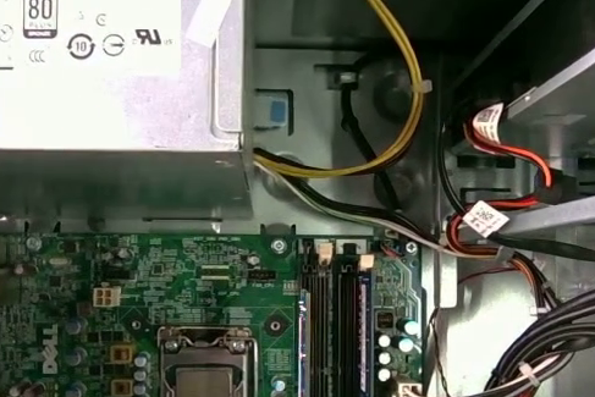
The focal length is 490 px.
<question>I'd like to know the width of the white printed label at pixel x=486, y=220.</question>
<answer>14 millimeters.</answer>
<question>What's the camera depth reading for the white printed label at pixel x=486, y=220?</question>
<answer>196 millimeters.</answer>
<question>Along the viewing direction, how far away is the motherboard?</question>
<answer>260 millimeters.</answer>
